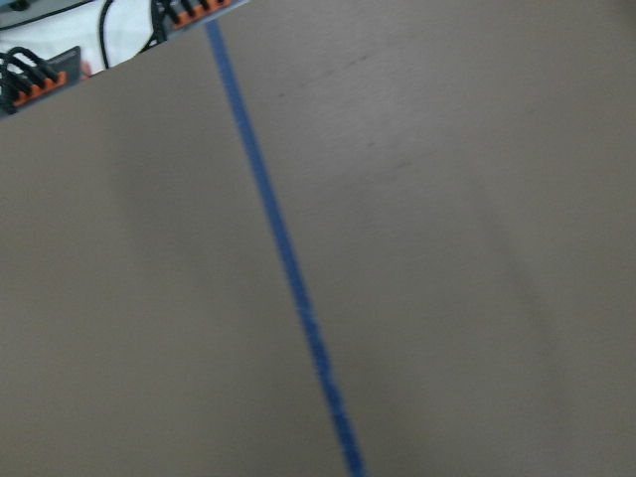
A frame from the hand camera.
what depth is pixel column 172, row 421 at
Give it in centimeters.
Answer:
30.0 centimeters
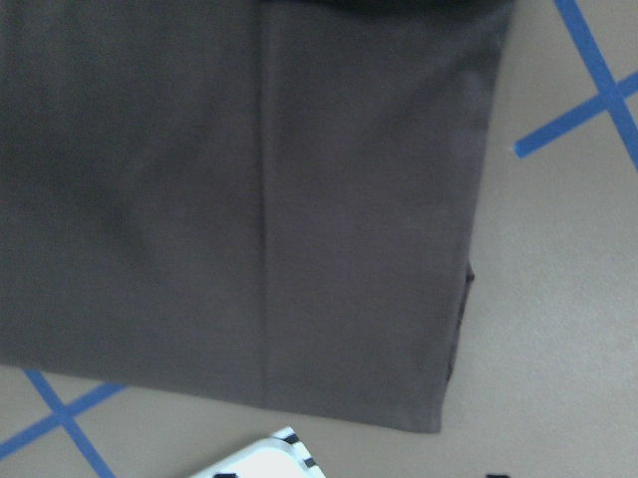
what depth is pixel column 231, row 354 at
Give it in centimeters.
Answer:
30.4 centimeters
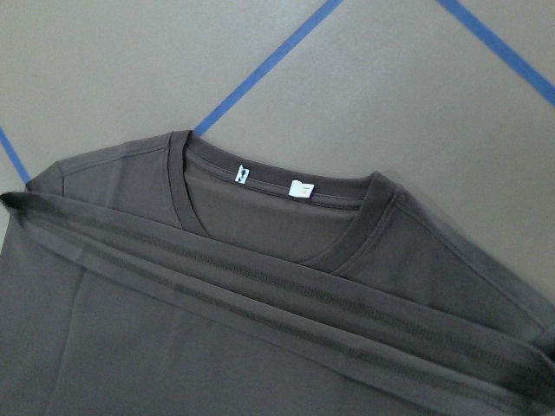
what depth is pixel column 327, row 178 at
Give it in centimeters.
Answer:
32.0 centimeters
